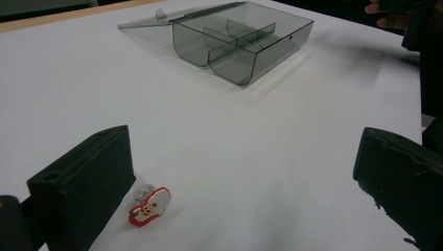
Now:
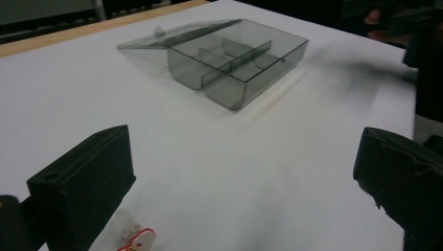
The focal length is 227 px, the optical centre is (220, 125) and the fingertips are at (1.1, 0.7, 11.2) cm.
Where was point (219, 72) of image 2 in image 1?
[228, 47]
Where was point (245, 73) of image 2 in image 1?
[253, 48]
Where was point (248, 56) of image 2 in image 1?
[253, 36]
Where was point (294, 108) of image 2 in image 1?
[301, 85]
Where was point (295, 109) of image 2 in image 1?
[303, 86]
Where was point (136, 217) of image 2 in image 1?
[149, 180]
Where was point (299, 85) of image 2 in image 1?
[305, 64]
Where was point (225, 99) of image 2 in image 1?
[232, 75]
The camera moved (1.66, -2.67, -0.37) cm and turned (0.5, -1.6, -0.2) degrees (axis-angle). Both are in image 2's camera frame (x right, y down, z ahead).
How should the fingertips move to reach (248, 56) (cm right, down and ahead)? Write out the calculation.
Match in image 1: (253, 36)
Lens distortion: small, but the point shifts too little to triangulate reliably
Depth by eye ≈ 34.6 cm
Right of the camera = (x - centre x) × depth / focal length = (248 - 220) × 34.6 / 227 = 4.3 cm
Down from the camera = (y - centre y) × depth / focal length = (56 - 125) × 34.6 / 227 = -10.5 cm
Offset = (right, down, depth) - fingertips = (4.3, -10.5, 34.6) - (1.1, 0.7, 11.2) = (3.2, -11.2, 23.4) cm
Between the fingers? no
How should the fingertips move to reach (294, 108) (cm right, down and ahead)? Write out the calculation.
Match in image 1: (301, 85)
Lens distortion: small
Without the rotation = (301, 85) rotated by (-0.5, 1.6, 0.2) degrees = (308, 87)
Shift in y = 87 - 108 = -21 px
Pixels from centre = 87 - 125 = -38 px
Depth = (focal length × move down - pixels from centre × move ahead) / shift = (227 × (-2.67) - (-38) × (-0.37)) / (-21) = (-606.09 - 14.06) / (-21) = -620.15 / (-21) = 29.5 cm
Right of the camera = (x - centre x) × depth / focal length = (294 - 220) × 29.5 / 227 = 9.6 cm
Down from the camera = (y - centre y) × depth / focal length = (108 - 125) × 29.5 / 227 = -2.2 cm
Offset = (right, down, depth) - fingertips = (9.6, -2.2, 29.5) - (1.1, 0.7, 11.2) = (8.5, -2.9, 18.3) cm
Between the fingers? no
